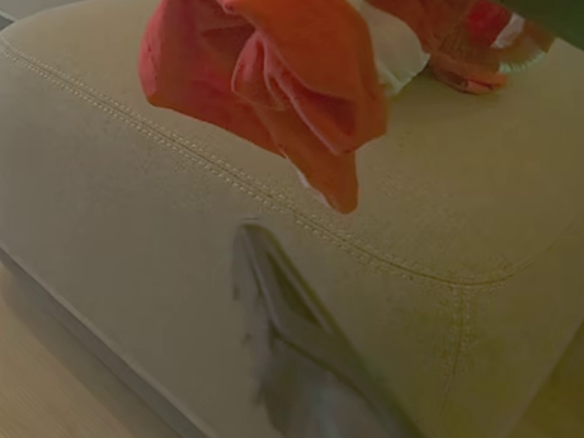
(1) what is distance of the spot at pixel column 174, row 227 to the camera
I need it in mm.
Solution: ~467 millimetres
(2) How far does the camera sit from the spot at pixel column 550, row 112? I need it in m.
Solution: ~0.576 metres
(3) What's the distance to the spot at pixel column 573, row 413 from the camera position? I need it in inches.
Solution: ~33.3 inches
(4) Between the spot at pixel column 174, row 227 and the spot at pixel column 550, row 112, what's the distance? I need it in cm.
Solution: ~33.0 centimetres
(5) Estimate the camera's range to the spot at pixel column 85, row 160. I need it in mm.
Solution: ~501 millimetres
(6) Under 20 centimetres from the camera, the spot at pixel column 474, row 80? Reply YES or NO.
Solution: NO
